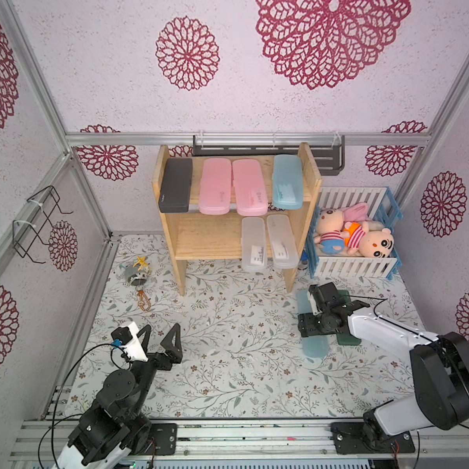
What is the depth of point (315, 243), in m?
1.081
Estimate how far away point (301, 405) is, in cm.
81.3
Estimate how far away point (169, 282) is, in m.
1.081
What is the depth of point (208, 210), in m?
0.684
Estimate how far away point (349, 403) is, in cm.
81.5
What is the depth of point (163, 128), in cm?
94.4
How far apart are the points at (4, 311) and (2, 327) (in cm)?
3.8
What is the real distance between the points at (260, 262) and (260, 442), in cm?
47.6
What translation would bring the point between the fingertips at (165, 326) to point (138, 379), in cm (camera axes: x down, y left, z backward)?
8.5, 2.9, 11.4
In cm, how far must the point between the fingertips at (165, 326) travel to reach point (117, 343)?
14.6
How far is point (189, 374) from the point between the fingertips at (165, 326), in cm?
22.4
